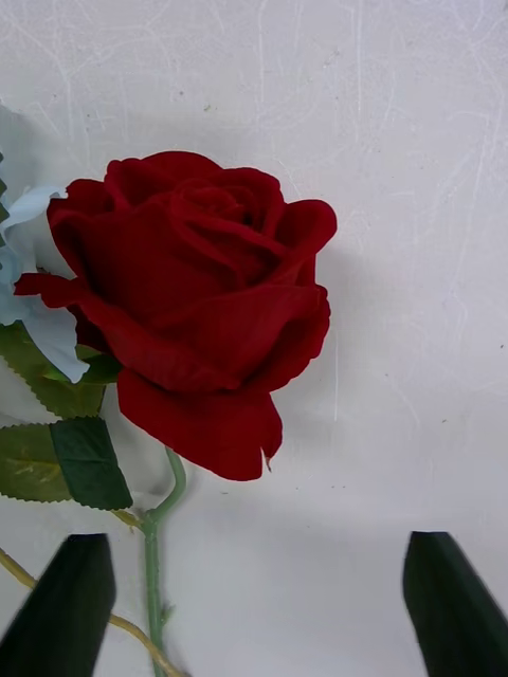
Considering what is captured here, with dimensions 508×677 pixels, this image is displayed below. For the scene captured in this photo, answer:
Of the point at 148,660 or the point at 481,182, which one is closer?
the point at 481,182

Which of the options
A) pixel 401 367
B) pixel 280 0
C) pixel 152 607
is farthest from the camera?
pixel 152 607

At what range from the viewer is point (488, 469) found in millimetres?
175

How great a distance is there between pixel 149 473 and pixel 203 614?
80mm

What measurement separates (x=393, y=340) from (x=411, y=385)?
0.068 feet

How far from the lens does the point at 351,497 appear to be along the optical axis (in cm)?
18.1

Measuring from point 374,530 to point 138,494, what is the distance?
0.348 ft

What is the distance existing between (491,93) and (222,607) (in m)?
0.240

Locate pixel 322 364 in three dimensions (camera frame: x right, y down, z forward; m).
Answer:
(0.029, 0.010, 0.165)

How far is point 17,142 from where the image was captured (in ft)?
0.480

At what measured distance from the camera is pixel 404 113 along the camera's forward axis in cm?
14.1

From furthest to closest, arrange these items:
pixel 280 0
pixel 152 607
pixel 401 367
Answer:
pixel 152 607 > pixel 401 367 > pixel 280 0

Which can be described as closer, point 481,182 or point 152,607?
point 481,182

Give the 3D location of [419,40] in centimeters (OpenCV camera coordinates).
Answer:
(5.6, -9.9, 13.5)

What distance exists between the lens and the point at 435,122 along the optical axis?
14.1cm

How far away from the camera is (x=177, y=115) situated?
0.143 m

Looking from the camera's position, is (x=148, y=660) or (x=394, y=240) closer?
(x=394, y=240)

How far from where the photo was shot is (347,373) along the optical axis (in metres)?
0.166

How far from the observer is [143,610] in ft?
0.655

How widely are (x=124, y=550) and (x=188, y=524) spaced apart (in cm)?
3.4

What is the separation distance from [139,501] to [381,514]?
10.7 centimetres

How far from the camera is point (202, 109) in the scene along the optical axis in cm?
14.2

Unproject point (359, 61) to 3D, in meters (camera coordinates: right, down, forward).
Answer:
(0.037, -0.093, 0.137)
